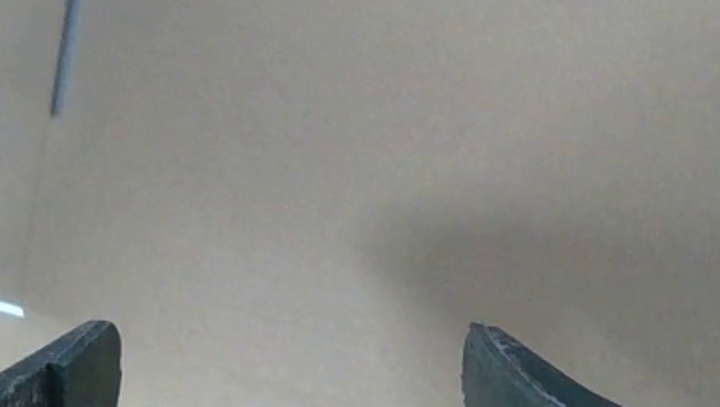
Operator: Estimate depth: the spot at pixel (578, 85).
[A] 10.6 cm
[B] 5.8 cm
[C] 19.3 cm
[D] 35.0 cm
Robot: C
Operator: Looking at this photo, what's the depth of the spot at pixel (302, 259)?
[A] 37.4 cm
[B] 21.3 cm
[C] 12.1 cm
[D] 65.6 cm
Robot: B
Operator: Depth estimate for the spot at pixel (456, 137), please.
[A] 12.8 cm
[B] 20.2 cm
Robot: B
